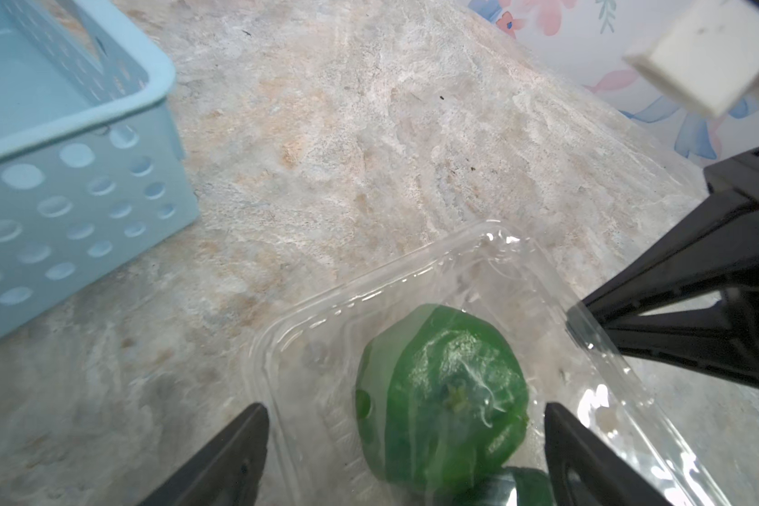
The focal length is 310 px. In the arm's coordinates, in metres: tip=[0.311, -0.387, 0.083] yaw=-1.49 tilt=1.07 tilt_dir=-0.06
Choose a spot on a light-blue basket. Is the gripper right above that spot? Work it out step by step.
Light-blue basket: at (85, 192)
Spot straight below the gripper: (407, 414)
Offset right in the picture ≈ -0.126 m
Offset up in the picture ≈ 0.070 m
Picture right, in the arm's axes = (cos(yaw), sin(yaw)) = (cos(-1.49), sin(-1.49)) = (0.081, -0.997)
Picture up, in the arm's axes = (-sin(yaw), cos(yaw)) = (0.997, 0.081)
Move = offset right * picture right + offset up * picture up = -0.126 * (0.081, -0.997) + 0.070 * (0.997, 0.081) = (0.060, 0.131) m
Target = tip + move = (0.311, -0.387) + (0.060, 0.131) = (0.371, -0.256) m
Distance to move = sqrt(0.060^2 + 0.131^2) = 0.144 m
Lined up (within 0.02 m)? 0.144 >= 0.02, so no
